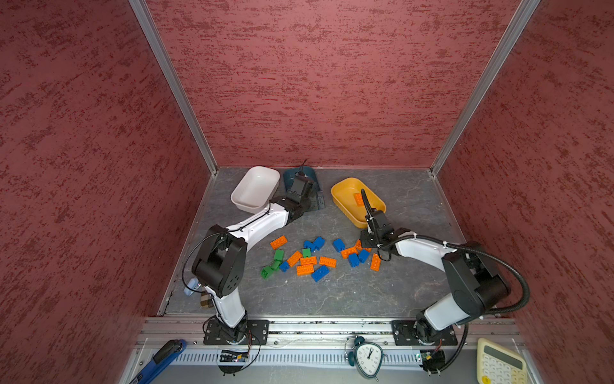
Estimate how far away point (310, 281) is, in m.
0.871
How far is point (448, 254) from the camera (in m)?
0.491
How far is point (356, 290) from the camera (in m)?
0.850
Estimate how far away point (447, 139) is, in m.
1.109
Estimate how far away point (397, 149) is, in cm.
117.2
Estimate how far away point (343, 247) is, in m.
0.938
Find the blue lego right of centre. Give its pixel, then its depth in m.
(338, 244), 0.974 m
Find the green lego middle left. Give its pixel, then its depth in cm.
(274, 266), 89.1 cm
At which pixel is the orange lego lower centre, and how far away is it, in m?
(301, 271), 0.873 m
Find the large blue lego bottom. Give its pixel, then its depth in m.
(318, 275), 0.866 m
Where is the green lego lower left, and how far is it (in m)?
(266, 271), 0.863 m
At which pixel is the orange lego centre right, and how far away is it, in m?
(331, 263), 0.902 m
